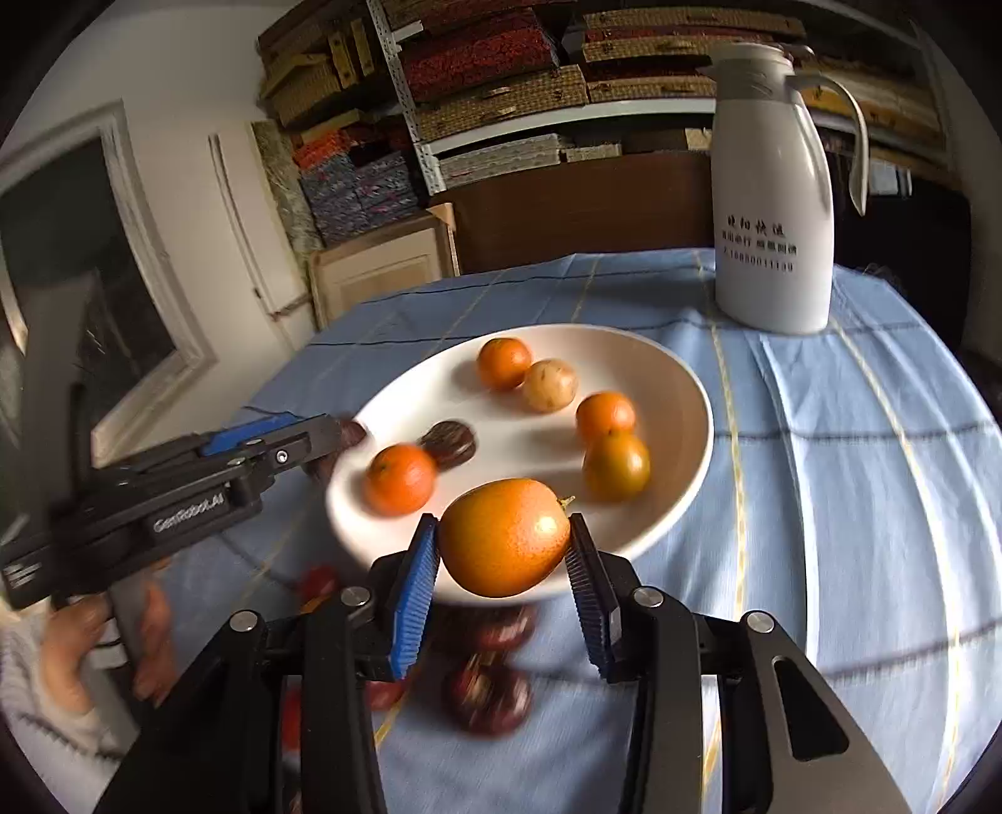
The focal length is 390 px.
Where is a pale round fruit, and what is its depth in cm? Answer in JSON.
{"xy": [548, 388], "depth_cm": 27.2}
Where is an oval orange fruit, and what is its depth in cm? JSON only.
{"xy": [506, 532], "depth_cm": 10.4}
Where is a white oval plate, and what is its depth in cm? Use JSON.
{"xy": [520, 442], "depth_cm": 27.4}
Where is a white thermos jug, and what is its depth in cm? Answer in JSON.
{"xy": [774, 224], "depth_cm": 24.7}
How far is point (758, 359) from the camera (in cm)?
28.5
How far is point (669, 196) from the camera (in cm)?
89.0
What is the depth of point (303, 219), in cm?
128.8
